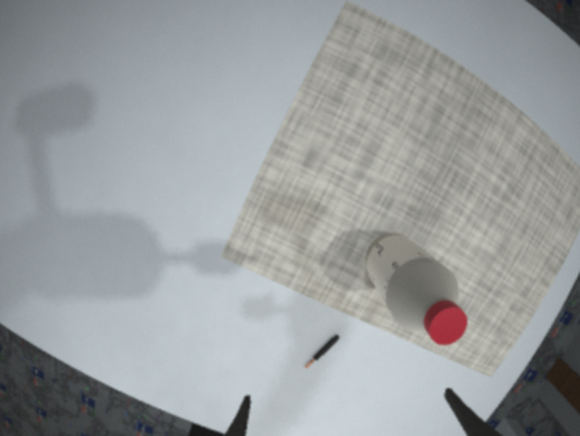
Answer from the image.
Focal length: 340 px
With respect to the gripper tips, the lateral displacement of the surface at (45, 221) is thirty-five centimetres to the left.
The left/right gap between the gripper fingers and the bottle measures seven centimetres to the right.
The forward distance from the fingertips along the tool axis to the plug is twenty-three centimetres.
Judging by eye, the bottle is twenty-four centimetres from the camera.
The straight-line distance between the gripper tips and the surface at (145, 271) is thirty-two centimetres.
